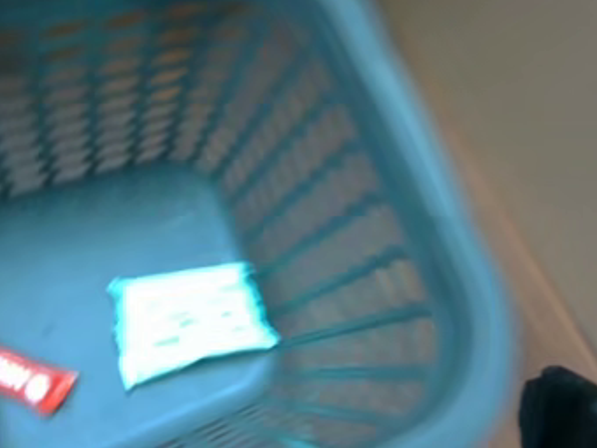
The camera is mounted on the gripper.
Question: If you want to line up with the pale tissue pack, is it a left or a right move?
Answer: left

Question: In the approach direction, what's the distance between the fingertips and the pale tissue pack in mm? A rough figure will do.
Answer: 313 millimetres

